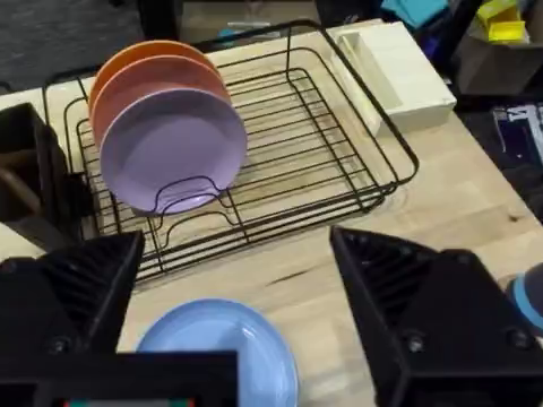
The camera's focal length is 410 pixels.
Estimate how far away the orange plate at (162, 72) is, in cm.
47.8
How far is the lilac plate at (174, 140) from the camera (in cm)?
49.2
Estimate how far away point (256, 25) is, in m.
1.961
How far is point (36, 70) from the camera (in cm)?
196.6
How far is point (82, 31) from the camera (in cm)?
211.9
